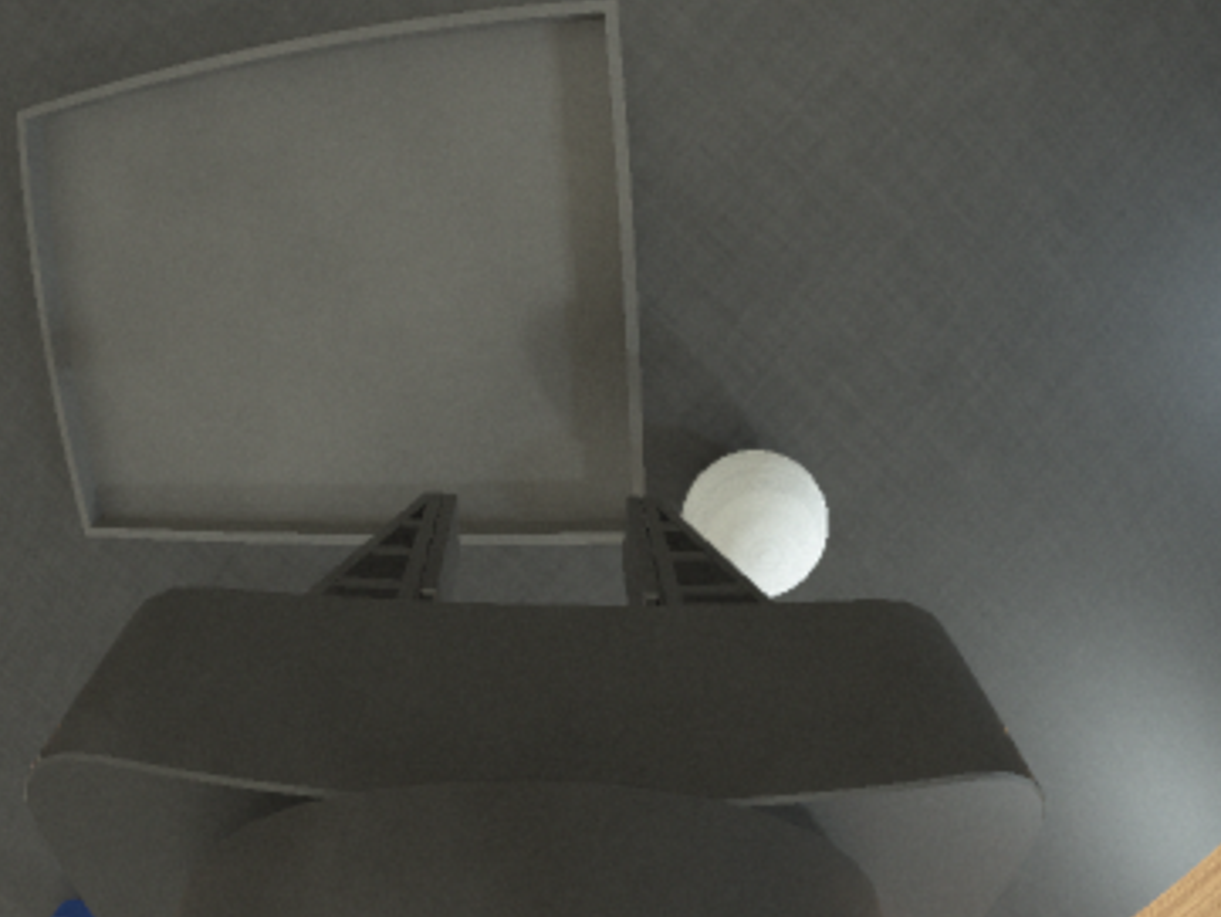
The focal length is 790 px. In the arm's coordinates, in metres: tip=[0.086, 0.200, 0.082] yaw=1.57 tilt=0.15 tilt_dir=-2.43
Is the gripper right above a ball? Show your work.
Ball: at (762, 516)
Spot straight below the gripper: (575, 395)
Offset right in the picture ≈ 0.048 m
Offset up in the picture ≈ -0.019 m
Picture right, in the arm's axes = (cos(yaw), sin(yaw)) = (cos(1.57), sin(1.57)) = (0.001, 1.000)
Picture up, in the arm's axes = (-sin(yaw), cos(yaw)) = (-1.000, 0.001)
Move = offset right · picture right + offset up · picture up = 0.048 · (0.001, 1.000) + (-0.019) · (-1.000, 0.001) = (0.019, 0.048) m
Target = tip + move = (0.086, 0.200) + (0.019, 0.048) = (0.105, 0.248) m
Distance to move = √(0.019² + 0.048²) = 0.052 m
Lined up (within 0.02 m)? 0.052 ≥ 0.02, so no
